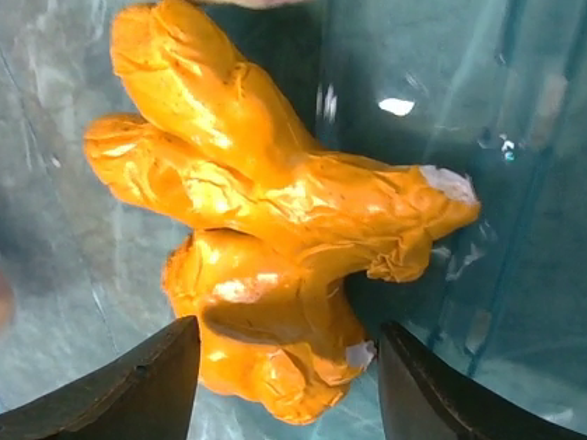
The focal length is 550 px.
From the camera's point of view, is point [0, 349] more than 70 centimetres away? no
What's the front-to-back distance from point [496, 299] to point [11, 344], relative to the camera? Relative to point [496, 299], point [11, 344] is further back by 23.3 centimetres.
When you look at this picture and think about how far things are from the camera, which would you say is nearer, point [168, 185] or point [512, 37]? Comparing how far point [168, 185] and point [512, 37] are from the camera, the nearer is point [512, 37].
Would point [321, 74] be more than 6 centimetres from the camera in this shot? yes
